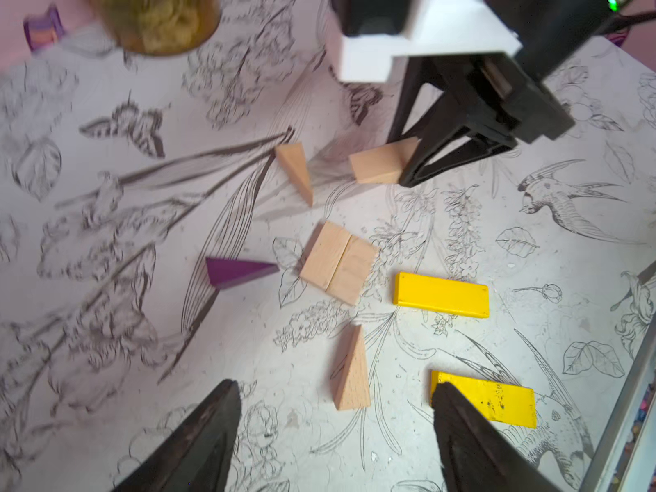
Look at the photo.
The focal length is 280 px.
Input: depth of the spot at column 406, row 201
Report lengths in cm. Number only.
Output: 30.8
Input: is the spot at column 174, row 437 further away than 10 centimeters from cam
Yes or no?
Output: No
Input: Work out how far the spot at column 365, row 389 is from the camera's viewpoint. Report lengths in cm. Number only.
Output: 22.5
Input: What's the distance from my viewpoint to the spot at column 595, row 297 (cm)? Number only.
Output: 28.9
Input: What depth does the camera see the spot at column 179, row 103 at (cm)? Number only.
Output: 32.8
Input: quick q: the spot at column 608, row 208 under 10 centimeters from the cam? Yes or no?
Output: No
